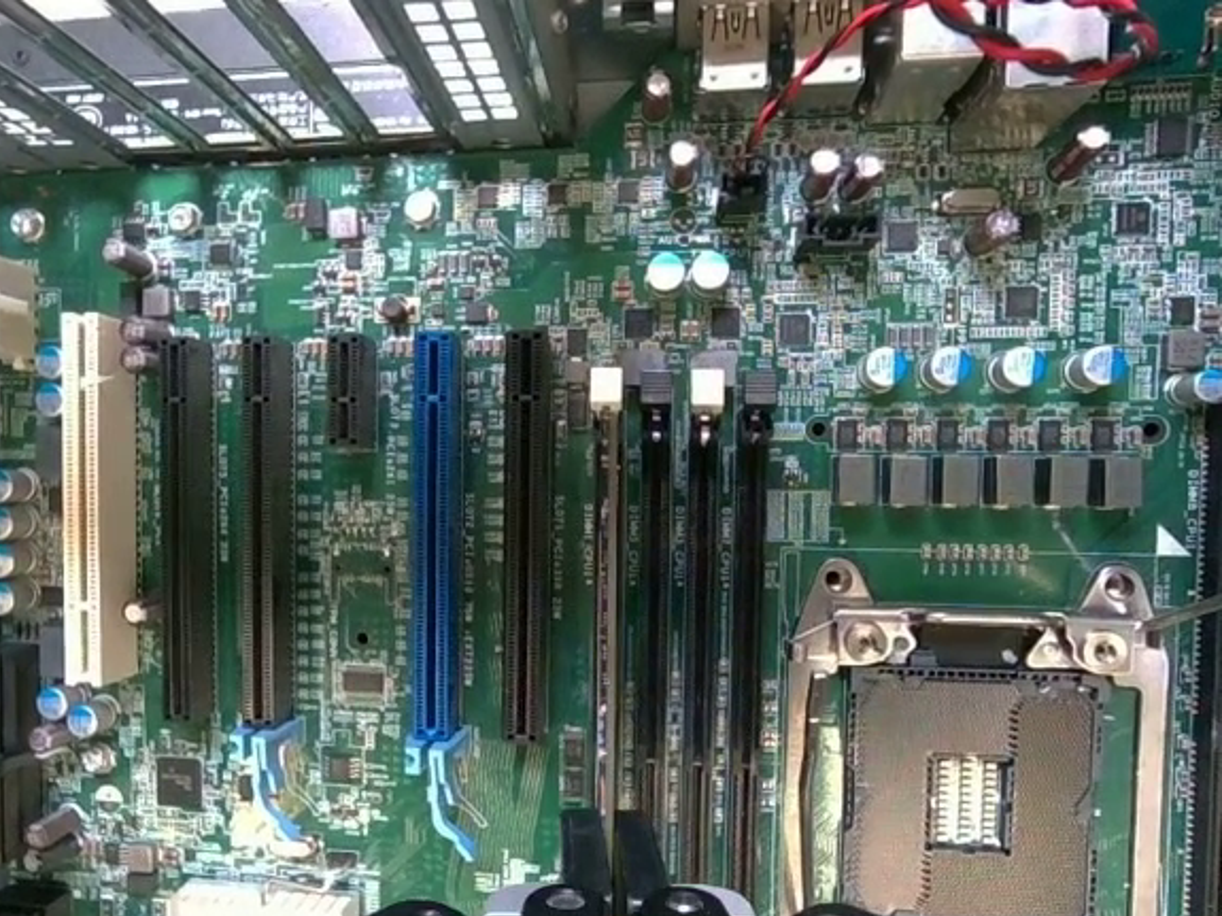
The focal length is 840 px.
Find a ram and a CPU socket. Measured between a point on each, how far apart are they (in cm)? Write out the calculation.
Ram: pixel (608, 596), depth ≈ 18.5 cm
CPU socket: pixel (968, 787), depth ≈ 17.9 cm
Difference in the image plane ≈ 8.7 cm
Depth difference = 18.5 - 17.9 = 0.6 cm
Total distance = √(difference in the image plane² + depth difference²) = √(8.7² + 0.6²) = 8.7 cm
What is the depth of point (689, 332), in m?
0.18
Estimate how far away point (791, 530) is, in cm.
18.3
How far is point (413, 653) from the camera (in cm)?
18.6
